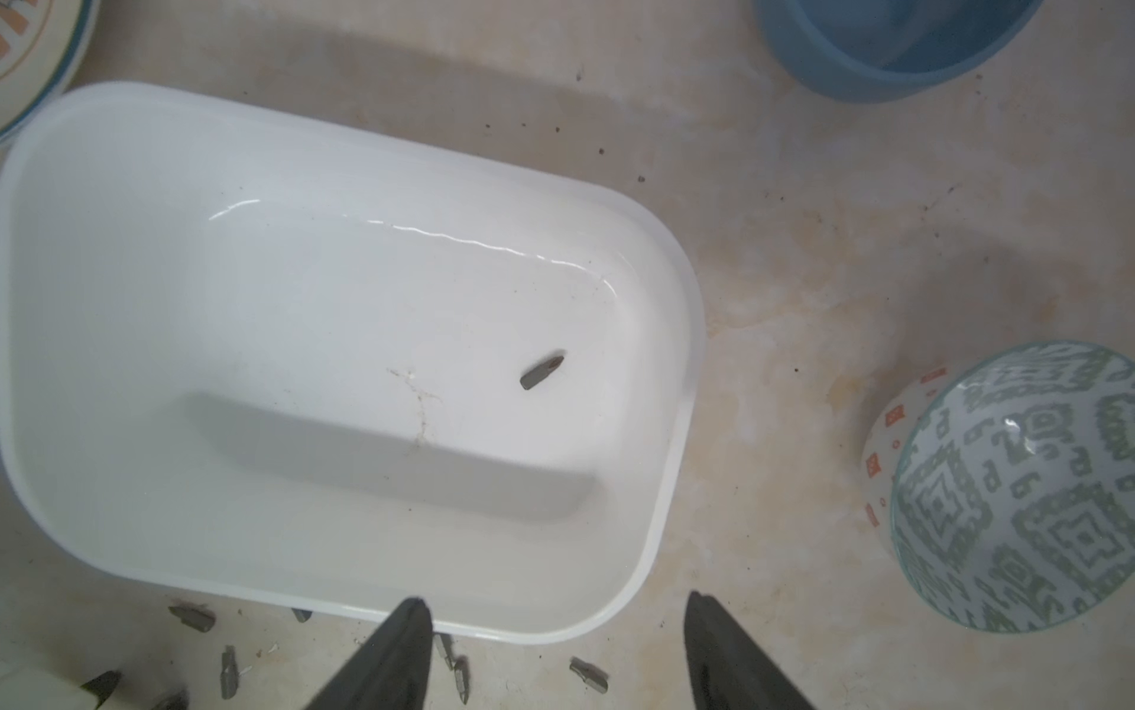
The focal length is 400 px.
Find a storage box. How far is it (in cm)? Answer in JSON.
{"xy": [123, 307], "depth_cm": 15.8}
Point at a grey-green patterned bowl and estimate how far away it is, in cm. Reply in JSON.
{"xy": [1014, 492], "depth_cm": 20.3}
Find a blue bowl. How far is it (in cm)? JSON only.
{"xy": [892, 50], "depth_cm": 18.9}
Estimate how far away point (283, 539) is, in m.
0.174
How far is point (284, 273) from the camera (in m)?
0.200
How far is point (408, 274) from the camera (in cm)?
20.0
